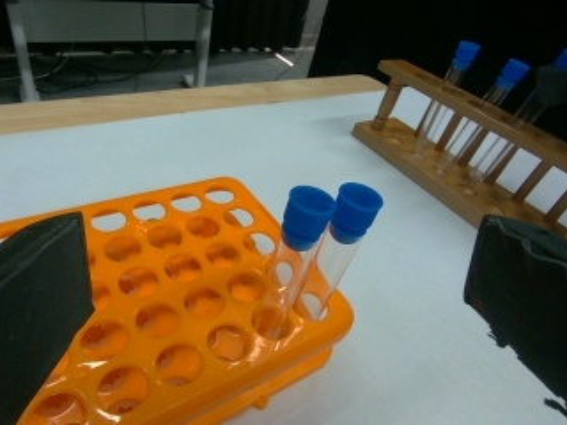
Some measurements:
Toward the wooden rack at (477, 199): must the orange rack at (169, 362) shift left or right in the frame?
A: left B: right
B
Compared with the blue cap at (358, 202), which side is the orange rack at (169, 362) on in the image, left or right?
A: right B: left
B
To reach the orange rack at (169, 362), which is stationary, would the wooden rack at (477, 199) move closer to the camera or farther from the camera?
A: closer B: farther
A
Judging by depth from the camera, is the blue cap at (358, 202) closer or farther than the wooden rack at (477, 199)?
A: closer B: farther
A
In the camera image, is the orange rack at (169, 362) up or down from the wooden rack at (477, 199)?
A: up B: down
B
